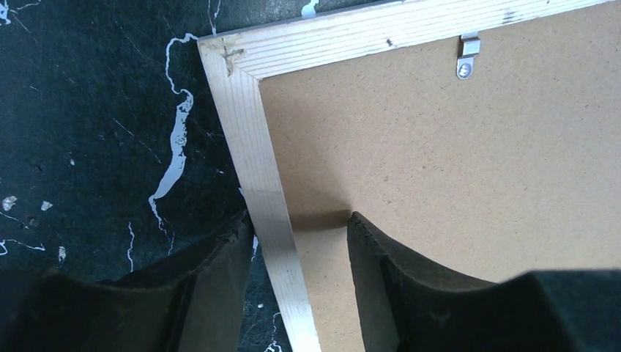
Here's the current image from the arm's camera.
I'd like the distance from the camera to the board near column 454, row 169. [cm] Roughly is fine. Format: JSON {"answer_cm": 16}
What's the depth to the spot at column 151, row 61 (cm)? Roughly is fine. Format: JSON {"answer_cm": 11}
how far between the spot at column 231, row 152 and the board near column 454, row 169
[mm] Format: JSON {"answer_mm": 111}
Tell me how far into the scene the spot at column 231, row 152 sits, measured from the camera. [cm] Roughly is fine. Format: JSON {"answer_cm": 13}
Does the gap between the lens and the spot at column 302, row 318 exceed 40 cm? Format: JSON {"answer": false}
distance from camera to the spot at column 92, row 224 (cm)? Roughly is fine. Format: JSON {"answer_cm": 13}
